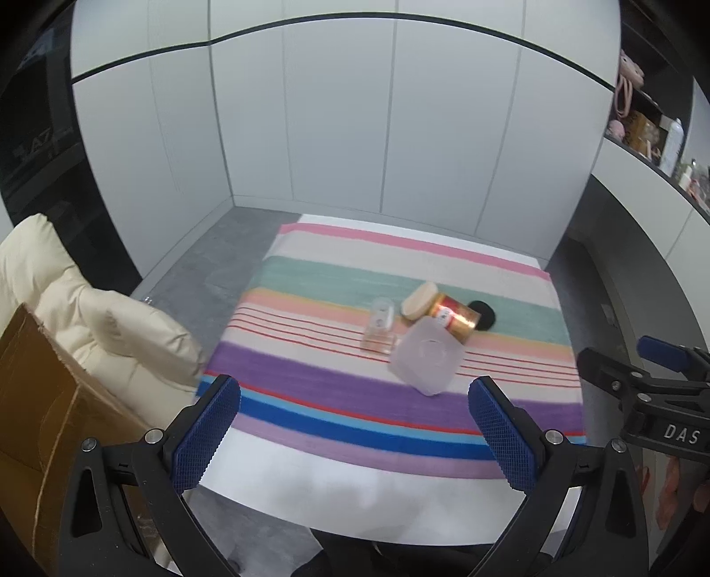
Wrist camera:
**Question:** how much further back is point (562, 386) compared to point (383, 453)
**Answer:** 1.7 inches

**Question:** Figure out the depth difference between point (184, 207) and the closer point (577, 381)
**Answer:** 30.6 inches

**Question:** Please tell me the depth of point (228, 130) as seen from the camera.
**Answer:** 43.8 inches

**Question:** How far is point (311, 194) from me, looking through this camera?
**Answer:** 51.0 inches

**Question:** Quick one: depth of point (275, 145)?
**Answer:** 44.7 inches

